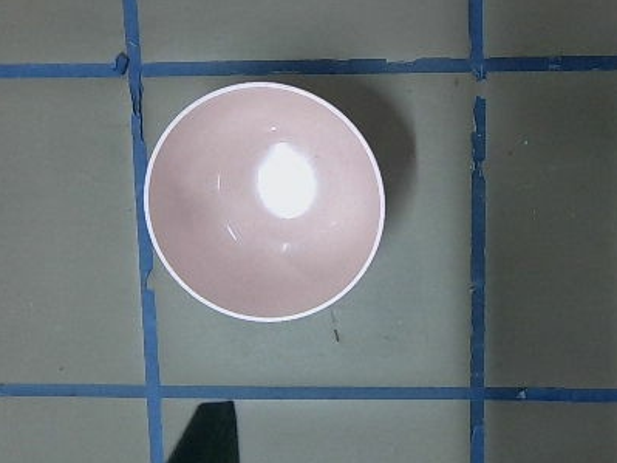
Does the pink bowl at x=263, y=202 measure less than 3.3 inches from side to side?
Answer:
No
